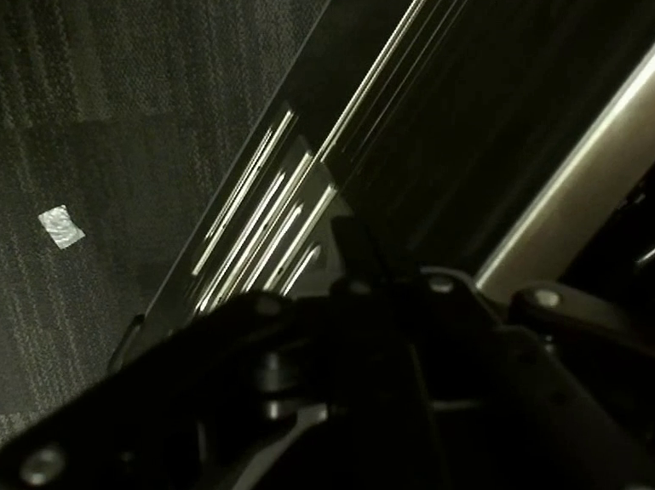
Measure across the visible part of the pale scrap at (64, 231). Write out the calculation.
Actual size ≈ 6.8 cm
Opposite edges: (48, 210), (73, 244)
Size in the image = √((73 − 48)² + (244 − 210)²) = 42 px
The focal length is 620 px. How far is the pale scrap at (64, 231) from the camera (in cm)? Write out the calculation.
Distance from the camera = focal length × actual size ÷ size in the image = 620 × 6.8 ÷ 42 = 100.4 cm
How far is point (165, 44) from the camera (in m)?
0.921
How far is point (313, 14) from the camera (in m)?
0.923
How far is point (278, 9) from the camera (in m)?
0.916
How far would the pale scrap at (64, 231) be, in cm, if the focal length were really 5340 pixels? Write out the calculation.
Distance from the camera = focal length × actual size ÷ size in the image = 5340 × 6.8 ÷ 42 = 864.6 cm
